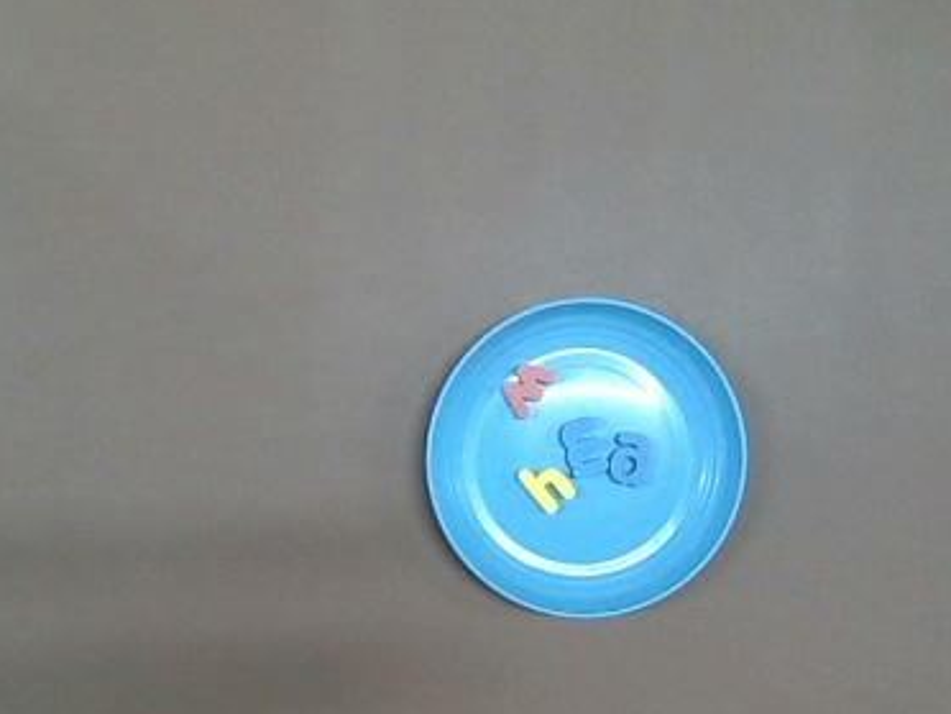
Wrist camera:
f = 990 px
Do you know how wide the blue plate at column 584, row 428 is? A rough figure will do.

I'd estimate 20 centimeters.

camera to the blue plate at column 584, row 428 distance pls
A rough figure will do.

It's about 63 centimeters away.

